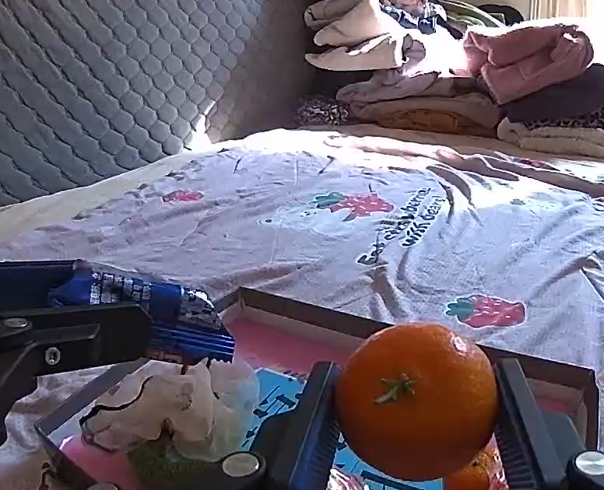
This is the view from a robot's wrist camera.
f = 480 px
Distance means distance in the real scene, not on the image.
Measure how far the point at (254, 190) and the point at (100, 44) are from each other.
49.0 cm

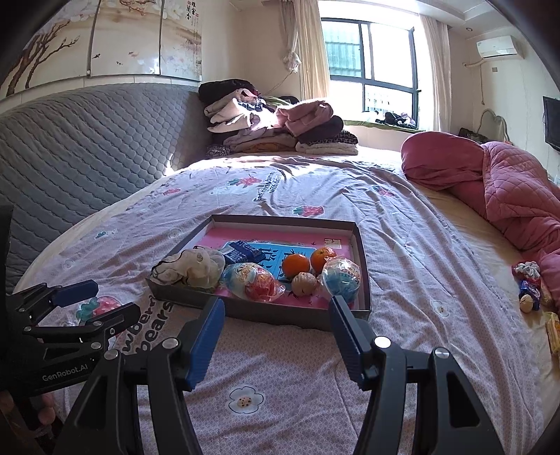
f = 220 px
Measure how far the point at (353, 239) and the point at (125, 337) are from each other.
39.8 cm

